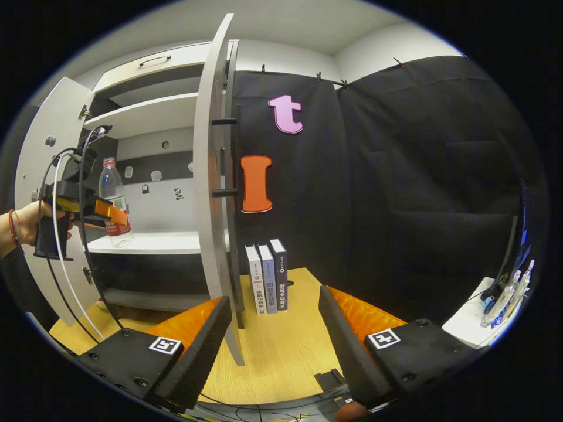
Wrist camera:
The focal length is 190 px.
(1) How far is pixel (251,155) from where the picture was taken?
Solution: 914 mm
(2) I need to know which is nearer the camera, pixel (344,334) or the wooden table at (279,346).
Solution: pixel (344,334)
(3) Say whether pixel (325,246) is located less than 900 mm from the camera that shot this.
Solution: nope
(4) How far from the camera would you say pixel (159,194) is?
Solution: 652 mm
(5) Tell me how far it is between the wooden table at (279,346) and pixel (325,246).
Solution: 746 mm
